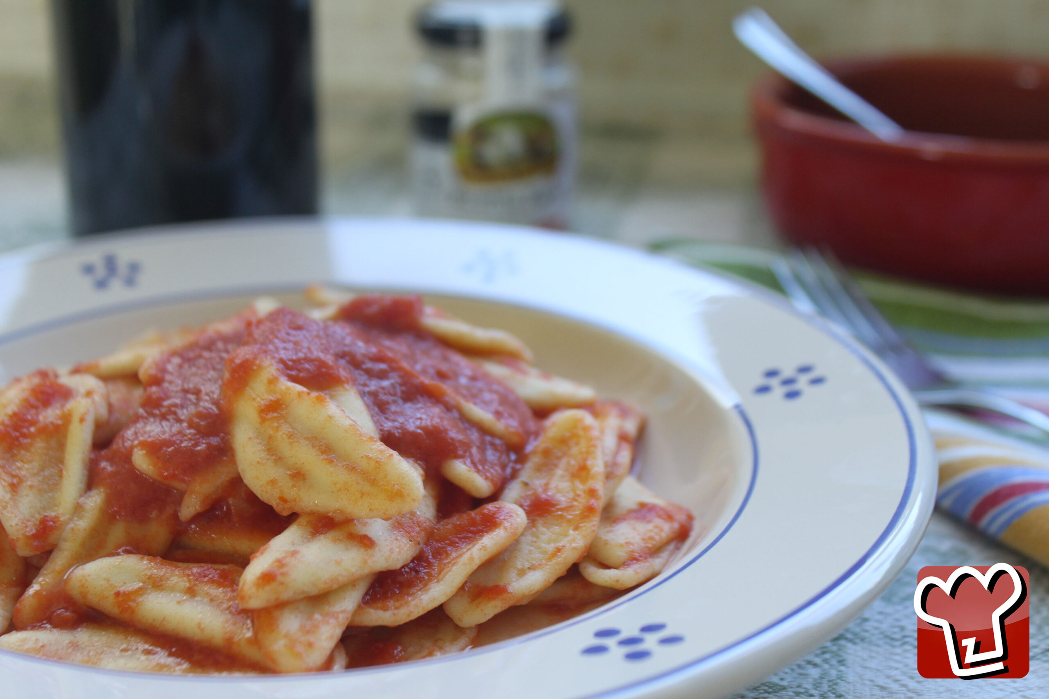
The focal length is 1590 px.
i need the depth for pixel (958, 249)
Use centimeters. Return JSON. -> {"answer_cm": 62.4}
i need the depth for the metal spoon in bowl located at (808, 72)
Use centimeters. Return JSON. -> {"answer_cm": 71.1}
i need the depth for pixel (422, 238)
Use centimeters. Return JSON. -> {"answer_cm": 57.8}
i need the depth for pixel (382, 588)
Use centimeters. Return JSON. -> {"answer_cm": 39.6}
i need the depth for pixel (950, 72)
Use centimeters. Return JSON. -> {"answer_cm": 73.4}
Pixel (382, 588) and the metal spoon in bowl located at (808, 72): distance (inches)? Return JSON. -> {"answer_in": 15.7}
